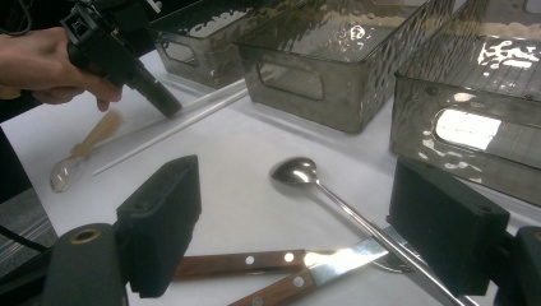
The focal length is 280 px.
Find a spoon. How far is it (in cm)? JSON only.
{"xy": [64, 168], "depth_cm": 32.1}
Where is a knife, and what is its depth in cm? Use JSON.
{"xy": [352, 258], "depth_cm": 17.7}
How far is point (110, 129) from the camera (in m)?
0.360
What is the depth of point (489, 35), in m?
0.351
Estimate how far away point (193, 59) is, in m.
0.379
